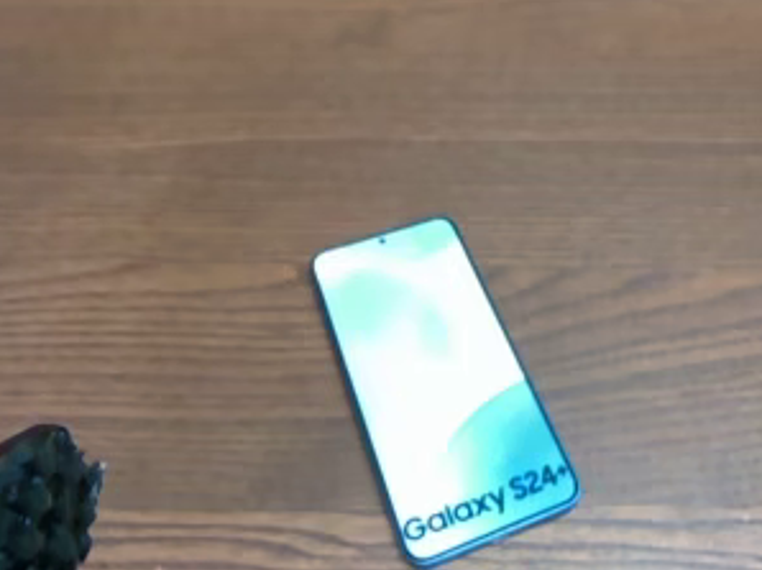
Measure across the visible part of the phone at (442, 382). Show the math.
Physical span ≈ 7.4 cm
Opposite edges: (358, 417), (514, 353)
Span in pixels = √((514 - 358)² + (417 - 353)²) = 169 px
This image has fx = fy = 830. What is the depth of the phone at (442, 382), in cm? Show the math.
Distance from the camera = focal length · physical span / span in pixels = 830 · 7.4 / 169 = 36.3 cm
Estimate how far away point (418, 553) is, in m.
0.317
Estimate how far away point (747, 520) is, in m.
0.338
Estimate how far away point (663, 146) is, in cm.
48.0
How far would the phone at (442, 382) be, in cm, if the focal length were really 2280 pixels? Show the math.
Distance from the camera = focal length · physical span / span in pixels = 2280 · 7.4 / 169 = 99.8 cm
